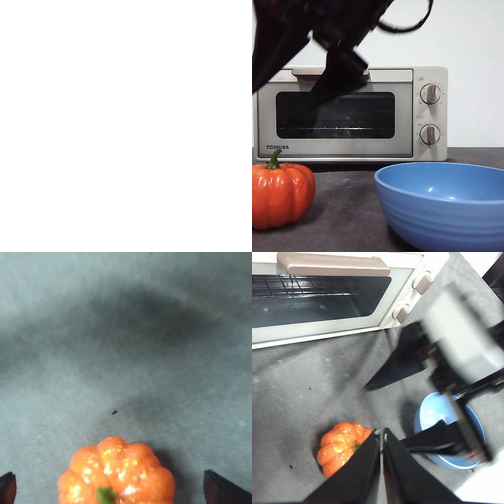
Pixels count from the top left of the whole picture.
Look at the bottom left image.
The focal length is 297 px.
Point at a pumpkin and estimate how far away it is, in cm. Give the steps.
Location: (116, 498)
Opposite edges: (58, 498), (173, 503)
Apparent size = sqrt((173 - 58)**2 + (503 - 498)**2) = 115 px
True size ~ 7.5 cm
Depth = focal length * true size / apparent size = 297 * 7.5 / 115 = 19.4 cm
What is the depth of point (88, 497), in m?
0.190
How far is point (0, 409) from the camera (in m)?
0.280
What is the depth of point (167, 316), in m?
0.282
